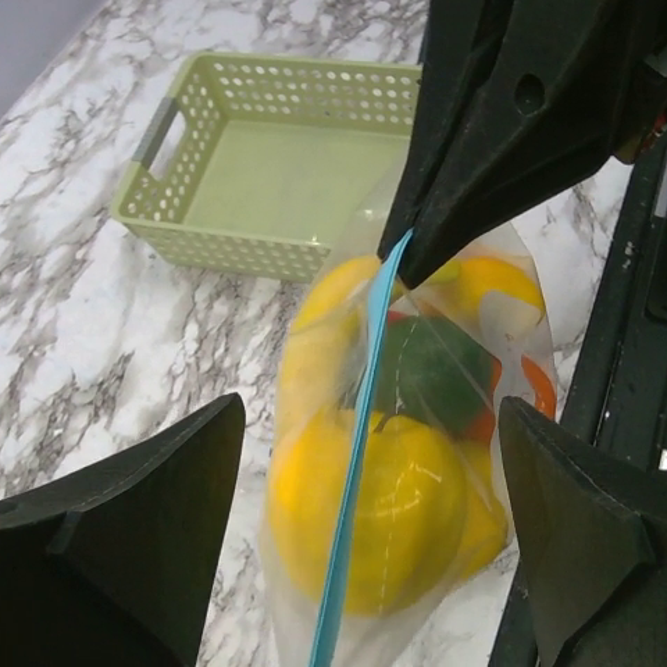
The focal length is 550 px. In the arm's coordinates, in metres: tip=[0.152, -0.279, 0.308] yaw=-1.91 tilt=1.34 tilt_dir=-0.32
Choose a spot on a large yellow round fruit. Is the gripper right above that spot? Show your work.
Large yellow round fruit: at (413, 487)
Where the gripper would land: (388, 455)
Error right in the picture ≈ 0.008 m
Error up in the picture ≈ -0.011 m
Picture right, in the arm's axes = (cos(yaw), sin(yaw)) = (cos(-1.91), sin(-1.91)) = (-0.333, -0.943)
Picture up, in the arm's axes = (-sin(yaw), cos(yaw)) = (0.943, -0.333)
Move = error right * picture right + error up * picture up = 0.008 * (-0.333, -0.943) + (-0.011) * (0.943, -0.333) = (-0.013, -0.004) m
Target = tip + move = (0.152, -0.279) + (-0.013, -0.004) = (0.139, -0.283) m
Length of the move = sqrt((-0.013)^2 + (-0.004)^2) = 0.014 m
Lined up (within 0.02 m)? 0.014 < 0.02, so yes
